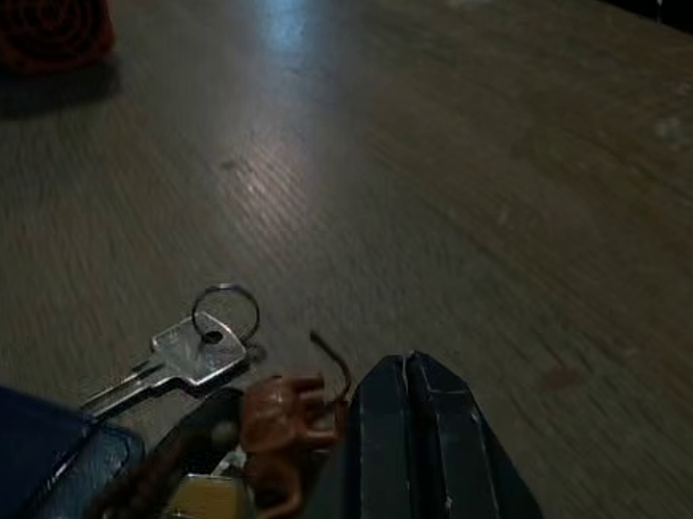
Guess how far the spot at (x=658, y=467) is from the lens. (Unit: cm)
15.7 cm
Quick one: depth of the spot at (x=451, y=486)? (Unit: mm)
73 mm
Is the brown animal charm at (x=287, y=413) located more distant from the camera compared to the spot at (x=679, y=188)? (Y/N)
N
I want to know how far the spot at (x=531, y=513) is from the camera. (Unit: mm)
71 mm
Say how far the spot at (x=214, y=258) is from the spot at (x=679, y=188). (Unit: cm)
19.9 cm
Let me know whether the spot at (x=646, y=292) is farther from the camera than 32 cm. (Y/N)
N
